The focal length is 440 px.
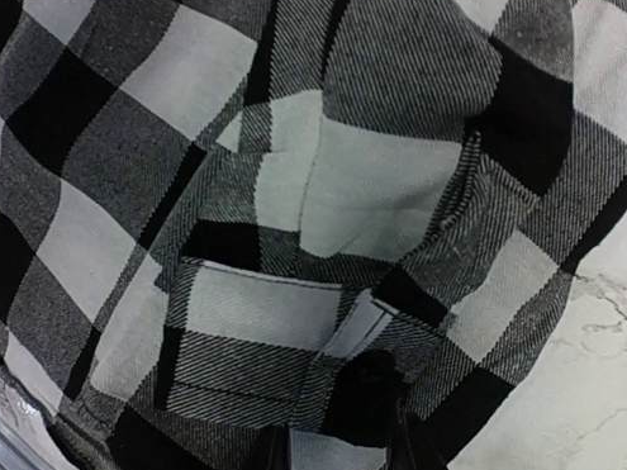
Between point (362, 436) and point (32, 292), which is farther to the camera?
point (32, 292)

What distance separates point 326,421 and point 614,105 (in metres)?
0.119

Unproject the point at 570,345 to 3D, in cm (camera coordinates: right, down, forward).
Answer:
(8.4, 3.7, 12.3)

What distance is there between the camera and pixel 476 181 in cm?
10.4

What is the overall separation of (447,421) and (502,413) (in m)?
0.024

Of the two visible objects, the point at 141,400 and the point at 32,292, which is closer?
the point at 141,400

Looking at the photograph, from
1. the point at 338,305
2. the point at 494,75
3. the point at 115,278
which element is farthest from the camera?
the point at 115,278

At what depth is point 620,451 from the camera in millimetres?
121

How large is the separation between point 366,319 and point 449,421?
0.149ft

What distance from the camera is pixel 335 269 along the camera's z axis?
11.7cm

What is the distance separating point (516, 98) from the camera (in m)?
0.099

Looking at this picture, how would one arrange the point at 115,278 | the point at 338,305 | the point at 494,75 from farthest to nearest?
the point at 115,278 → the point at 338,305 → the point at 494,75

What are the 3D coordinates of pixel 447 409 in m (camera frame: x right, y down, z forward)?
(0.040, 0.053, 0.121)

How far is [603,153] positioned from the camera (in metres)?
0.100

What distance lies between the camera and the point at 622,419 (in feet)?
0.395

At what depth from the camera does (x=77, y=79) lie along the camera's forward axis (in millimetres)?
142

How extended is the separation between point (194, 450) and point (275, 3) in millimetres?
134

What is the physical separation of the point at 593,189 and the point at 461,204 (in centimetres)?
3.9

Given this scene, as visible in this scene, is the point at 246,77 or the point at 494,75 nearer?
the point at 494,75

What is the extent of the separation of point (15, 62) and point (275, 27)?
0.389 feet

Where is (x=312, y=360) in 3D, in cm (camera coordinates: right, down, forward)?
(0.0, 3.3, 11.2)

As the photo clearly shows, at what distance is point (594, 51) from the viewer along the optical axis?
10.1 centimetres

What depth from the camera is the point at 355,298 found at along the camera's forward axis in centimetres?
11.6
